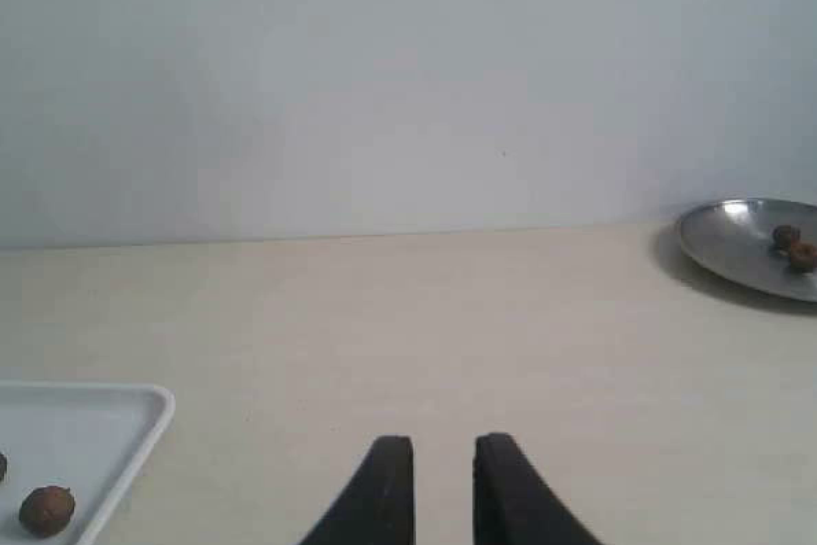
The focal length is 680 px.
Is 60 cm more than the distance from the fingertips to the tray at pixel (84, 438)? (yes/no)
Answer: yes
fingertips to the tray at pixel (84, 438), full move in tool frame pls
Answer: 21.7 cm to the left, 15.7 cm down, 26.7 cm forward
